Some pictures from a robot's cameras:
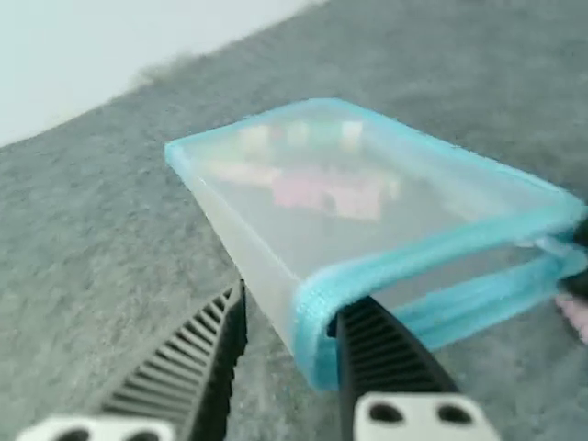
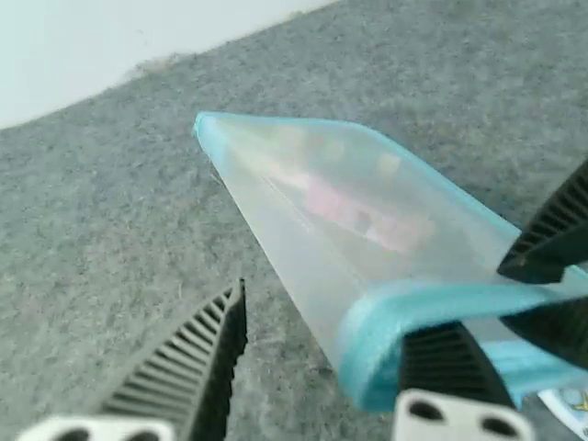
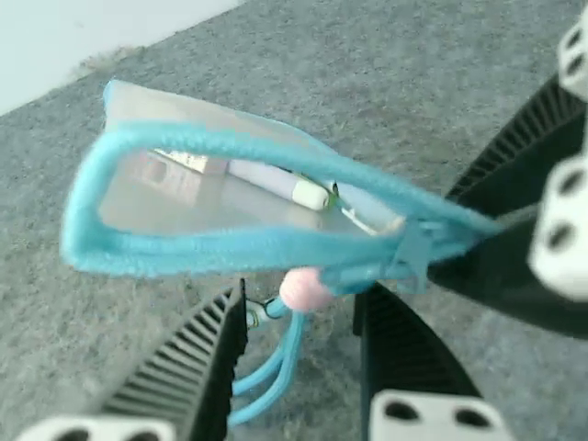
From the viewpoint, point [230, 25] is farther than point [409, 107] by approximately 100 millimeters.
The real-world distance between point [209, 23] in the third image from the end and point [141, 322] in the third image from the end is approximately 259 millimeters.
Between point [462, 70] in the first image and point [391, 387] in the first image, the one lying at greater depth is point [462, 70] in the first image.
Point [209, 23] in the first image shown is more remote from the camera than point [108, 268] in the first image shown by 109 millimeters.
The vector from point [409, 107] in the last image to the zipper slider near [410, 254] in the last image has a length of 173 millimeters.
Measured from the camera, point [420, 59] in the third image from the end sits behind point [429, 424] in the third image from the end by 215 millimeters.
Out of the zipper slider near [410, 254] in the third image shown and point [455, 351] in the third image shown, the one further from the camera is point [455, 351] in the third image shown.
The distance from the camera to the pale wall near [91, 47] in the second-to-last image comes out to 337 millimeters.
